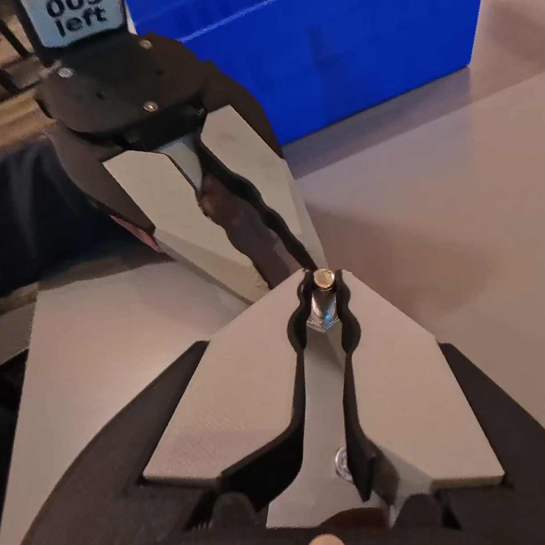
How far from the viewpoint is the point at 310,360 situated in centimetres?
20.0

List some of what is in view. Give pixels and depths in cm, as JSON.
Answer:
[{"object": "blue divided bin", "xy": [337, 53], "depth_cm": 29.2}, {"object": "bolt", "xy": [321, 304], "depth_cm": 14.1}]

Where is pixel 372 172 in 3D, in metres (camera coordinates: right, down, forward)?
(0.080, -0.075, 0.279)

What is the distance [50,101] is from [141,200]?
0.207ft

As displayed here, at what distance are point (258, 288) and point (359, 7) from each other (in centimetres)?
23.4

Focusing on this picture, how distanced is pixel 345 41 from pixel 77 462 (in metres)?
0.314

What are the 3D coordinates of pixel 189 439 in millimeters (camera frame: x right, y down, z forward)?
(-15, 33, 70)

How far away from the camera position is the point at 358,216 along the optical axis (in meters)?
0.256

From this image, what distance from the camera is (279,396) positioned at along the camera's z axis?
7.7 centimetres

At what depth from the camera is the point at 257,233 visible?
0.282m

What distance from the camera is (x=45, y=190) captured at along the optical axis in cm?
30.5

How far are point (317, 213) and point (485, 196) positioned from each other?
0.376 feet

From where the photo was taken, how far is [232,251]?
16.0cm

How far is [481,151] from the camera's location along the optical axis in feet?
0.825

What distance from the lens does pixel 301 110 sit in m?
0.322
